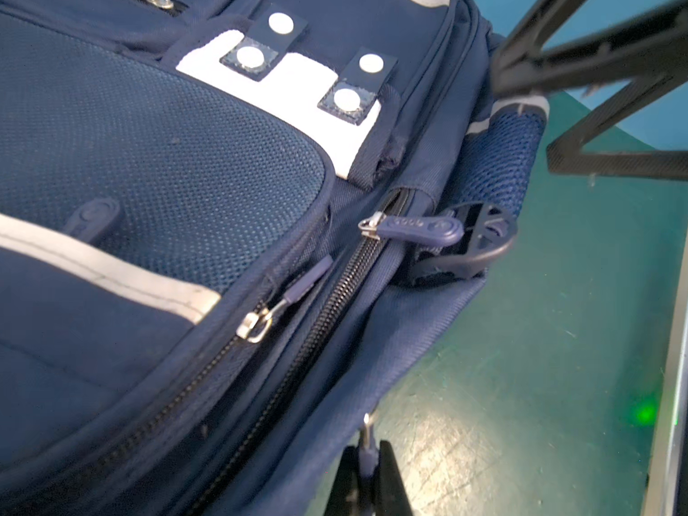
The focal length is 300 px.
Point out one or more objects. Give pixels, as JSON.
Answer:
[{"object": "blue mesh side pocket", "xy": [505, 167]}]

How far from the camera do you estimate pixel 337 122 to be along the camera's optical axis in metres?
0.159

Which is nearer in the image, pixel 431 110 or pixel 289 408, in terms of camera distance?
pixel 289 408

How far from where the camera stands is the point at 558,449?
171mm

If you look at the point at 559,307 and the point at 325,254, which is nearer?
the point at 325,254

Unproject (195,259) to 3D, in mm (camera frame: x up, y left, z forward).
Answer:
(-1, 49, 106)

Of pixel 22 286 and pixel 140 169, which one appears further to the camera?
pixel 140 169

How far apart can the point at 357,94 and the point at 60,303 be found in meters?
0.149

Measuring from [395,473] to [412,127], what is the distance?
0.154m

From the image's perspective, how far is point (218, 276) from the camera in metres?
0.104

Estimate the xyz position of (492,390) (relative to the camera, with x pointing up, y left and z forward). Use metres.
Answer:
(-0.077, -0.092, 0.177)

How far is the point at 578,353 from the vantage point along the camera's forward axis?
0.195m

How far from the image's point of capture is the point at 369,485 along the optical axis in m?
0.077

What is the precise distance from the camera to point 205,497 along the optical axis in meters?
0.109

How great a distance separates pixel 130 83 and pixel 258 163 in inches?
2.95

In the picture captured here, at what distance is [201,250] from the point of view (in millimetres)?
108

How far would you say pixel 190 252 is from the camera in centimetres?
10.7

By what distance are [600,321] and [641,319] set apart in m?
0.041
